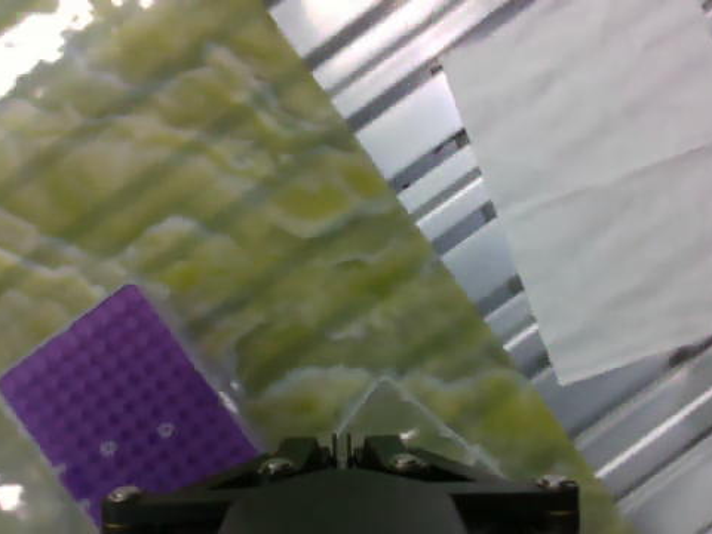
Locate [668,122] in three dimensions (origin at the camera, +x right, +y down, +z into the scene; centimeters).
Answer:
(16.7, -7.8, 36.1)

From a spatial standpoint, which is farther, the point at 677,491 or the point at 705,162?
the point at 705,162

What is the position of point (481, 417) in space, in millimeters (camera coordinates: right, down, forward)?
(65, 78, 347)

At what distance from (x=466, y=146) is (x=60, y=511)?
29.5 cm

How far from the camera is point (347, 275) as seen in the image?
1.200ft

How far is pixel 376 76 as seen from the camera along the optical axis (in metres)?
0.382

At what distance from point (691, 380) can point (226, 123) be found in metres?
0.285

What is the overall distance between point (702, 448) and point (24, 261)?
1.240 ft

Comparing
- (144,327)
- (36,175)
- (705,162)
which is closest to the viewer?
(144,327)

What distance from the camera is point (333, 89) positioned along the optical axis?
1.257ft

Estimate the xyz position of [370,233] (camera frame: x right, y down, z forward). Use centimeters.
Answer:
(0.8, -1.8, 36.8)

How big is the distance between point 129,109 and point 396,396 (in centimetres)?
22.7

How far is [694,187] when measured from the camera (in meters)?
0.355

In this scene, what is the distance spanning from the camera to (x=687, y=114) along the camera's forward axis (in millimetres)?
360

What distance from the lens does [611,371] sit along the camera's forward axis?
345 millimetres

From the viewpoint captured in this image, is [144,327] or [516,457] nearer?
[144,327]

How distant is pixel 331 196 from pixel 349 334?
0.254ft

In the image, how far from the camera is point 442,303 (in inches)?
14.12

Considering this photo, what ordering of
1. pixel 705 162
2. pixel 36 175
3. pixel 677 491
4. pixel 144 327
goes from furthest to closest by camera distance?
pixel 36 175
pixel 705 162
pixel 677 491
pixel 144 327

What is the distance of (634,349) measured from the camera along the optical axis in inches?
13.61

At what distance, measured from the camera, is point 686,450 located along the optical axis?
13.24 inches

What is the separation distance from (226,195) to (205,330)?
0.252ft

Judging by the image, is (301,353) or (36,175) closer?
(301,353)
